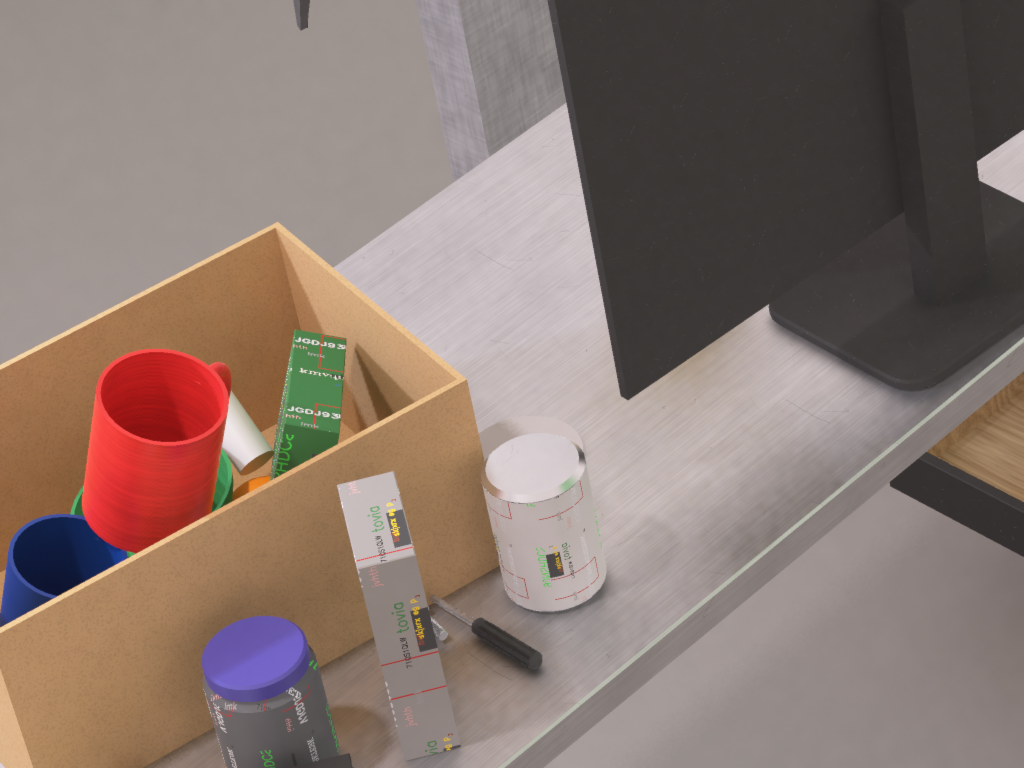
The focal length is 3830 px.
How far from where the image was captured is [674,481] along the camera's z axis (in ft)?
9.174

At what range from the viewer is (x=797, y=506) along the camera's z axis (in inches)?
108.37

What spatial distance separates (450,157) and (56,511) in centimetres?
122.8

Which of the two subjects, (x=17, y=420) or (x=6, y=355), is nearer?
(x=17, y=420)

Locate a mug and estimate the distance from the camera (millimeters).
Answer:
[154, 446], 2553 millimeters

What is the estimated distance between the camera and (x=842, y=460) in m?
2.784

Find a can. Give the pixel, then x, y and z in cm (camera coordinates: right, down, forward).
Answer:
(544,522), at (2.2, 9.6, 265.0)

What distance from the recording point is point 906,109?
2785 mm

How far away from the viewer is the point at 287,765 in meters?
2.578

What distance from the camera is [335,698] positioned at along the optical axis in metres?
2.673

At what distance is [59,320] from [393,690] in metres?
1.975

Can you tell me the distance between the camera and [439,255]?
306.0 cm

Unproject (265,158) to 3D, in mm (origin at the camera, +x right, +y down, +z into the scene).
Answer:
(-301, -275, 4667)

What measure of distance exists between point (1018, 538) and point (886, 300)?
0.757 metres

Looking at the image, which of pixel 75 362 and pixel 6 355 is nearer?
pixel 75 362

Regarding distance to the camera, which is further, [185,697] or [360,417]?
[360,417]

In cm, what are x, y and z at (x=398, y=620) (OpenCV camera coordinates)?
(-7.5, 15.7, 253.6)

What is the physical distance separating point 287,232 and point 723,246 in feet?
1.077

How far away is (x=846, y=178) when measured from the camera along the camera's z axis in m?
2.799
